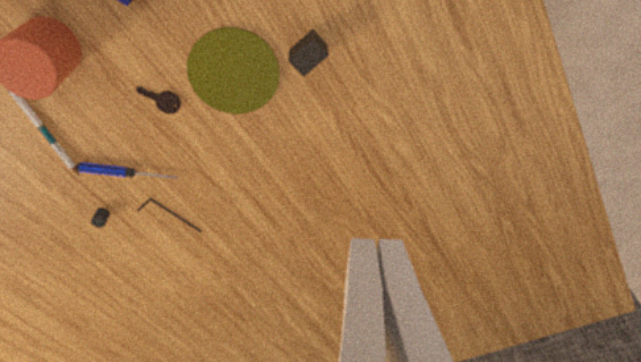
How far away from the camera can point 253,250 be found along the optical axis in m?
0.587

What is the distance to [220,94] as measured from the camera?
44.3cm

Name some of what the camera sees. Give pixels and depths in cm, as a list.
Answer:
- cylinder [34,57]: 36.0 cm
- block [307,53]: 39.7 cm
- coaster [232,70]: 42.7 cm
- key [162,99]: 44.4 cm

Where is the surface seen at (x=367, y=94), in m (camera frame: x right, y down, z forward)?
(0.046, -0.085, 0.453)

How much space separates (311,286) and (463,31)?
0.380m

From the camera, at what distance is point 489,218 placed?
563mm

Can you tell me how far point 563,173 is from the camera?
0.524 m

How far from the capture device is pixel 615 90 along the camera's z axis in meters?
1.294

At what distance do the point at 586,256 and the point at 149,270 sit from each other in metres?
0.566

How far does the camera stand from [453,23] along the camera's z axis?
0.412 meters

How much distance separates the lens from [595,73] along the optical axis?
4.132 feet

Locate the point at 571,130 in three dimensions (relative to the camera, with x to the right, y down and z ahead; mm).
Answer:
(258, -53, 488)

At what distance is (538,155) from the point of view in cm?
50.7

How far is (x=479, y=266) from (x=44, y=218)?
55.1cm
